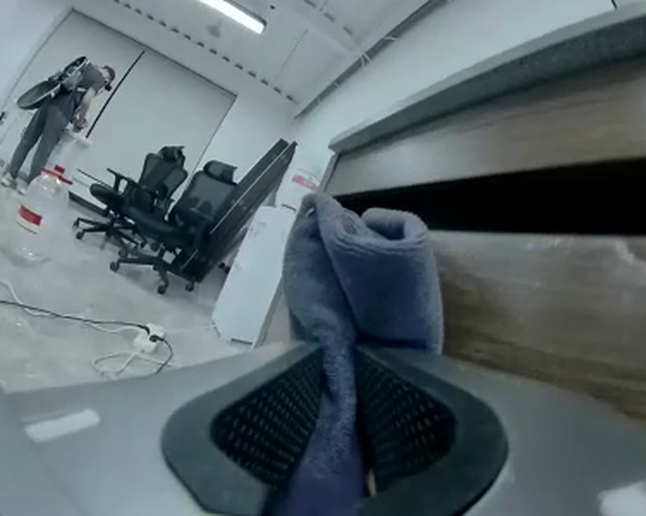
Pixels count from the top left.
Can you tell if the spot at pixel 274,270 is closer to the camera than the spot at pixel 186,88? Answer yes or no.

yes

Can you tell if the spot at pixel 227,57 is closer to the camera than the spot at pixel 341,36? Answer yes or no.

no

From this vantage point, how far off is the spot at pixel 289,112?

around 3.40m

